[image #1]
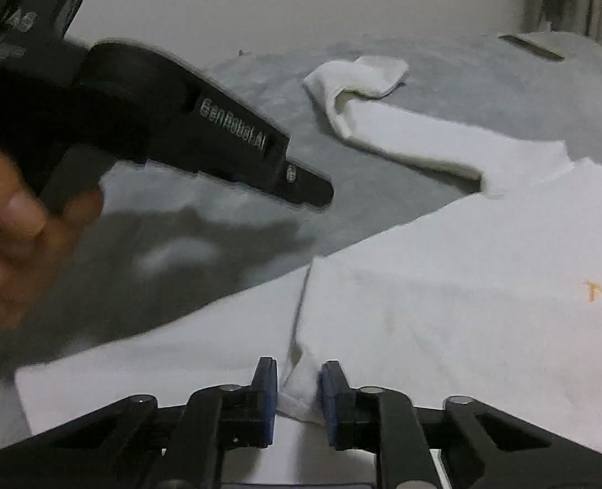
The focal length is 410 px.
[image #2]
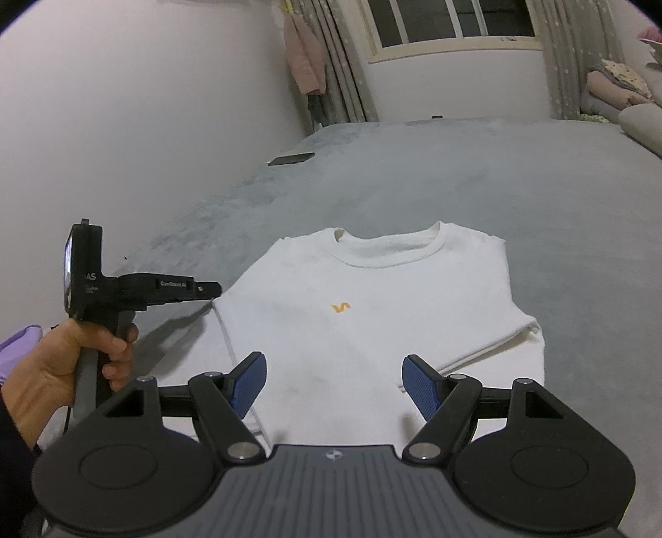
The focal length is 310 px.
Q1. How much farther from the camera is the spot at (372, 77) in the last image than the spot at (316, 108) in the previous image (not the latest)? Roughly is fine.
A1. 1585 millimetres

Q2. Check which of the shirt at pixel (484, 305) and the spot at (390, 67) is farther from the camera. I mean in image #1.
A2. the spot at (390, 67)

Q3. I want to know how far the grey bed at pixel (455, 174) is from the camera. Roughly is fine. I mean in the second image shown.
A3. 553 millimetres

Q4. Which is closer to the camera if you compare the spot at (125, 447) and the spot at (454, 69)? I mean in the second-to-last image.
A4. the spot at (125, 447)

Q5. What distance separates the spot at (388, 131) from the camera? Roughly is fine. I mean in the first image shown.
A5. 367 millimetres

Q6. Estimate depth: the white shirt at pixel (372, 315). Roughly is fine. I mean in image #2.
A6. 273 millimetres

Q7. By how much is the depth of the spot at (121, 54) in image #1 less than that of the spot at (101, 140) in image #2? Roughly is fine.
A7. 857 millimetres

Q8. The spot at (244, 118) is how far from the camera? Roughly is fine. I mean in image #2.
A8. 1755 millimetres

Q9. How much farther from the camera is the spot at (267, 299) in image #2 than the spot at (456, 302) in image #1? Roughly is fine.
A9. 131 millimetres

